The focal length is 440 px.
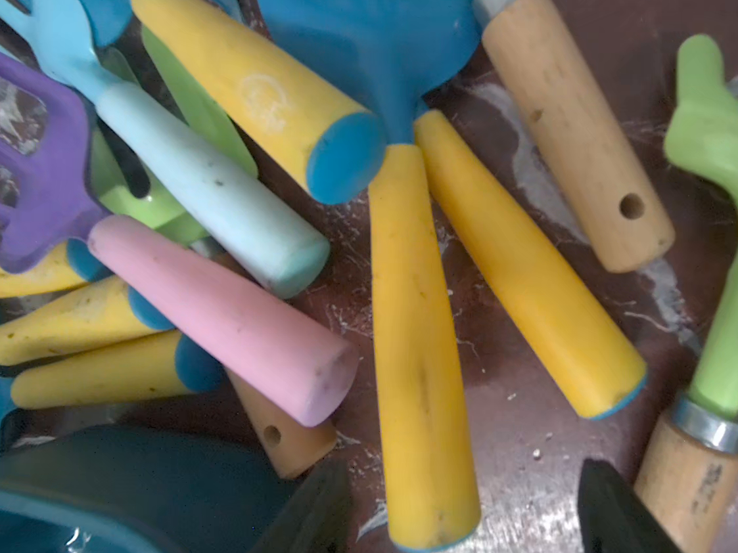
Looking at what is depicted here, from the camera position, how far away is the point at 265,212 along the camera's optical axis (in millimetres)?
162

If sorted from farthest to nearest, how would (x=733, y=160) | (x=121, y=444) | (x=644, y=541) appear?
1. (x=121, y=444)
2. (x=733, y=160)
3. (x=644, y=541)

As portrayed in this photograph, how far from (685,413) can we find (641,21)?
0.11 meters

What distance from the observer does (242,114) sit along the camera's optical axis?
4.88 inches

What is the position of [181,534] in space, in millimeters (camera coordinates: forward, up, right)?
(150, -69, -51)

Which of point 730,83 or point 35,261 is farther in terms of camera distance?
point 35,261

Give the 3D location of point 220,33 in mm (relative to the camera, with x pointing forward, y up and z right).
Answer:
(131, 65, -41)

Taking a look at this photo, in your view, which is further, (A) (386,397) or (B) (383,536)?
(B) (383,536)

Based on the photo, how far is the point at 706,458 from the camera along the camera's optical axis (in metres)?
0.11

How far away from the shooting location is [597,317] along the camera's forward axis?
123mm

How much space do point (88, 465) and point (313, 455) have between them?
8.0 cm

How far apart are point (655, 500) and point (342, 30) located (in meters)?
0.16

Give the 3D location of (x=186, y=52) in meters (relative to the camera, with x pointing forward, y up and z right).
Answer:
(0.139, 0.062, -0.052)

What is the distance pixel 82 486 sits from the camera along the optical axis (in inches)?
6.62

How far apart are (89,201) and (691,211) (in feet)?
0.71

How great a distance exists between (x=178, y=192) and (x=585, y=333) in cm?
14.6

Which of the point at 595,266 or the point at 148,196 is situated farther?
the point at 148,196

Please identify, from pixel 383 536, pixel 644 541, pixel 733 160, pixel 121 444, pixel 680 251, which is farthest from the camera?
pixel 121 444

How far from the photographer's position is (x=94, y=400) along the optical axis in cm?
22.4

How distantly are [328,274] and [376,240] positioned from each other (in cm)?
5.8

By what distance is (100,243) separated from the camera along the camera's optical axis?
0.585 feet

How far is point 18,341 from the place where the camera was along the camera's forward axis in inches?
8.97

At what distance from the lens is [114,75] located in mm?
195
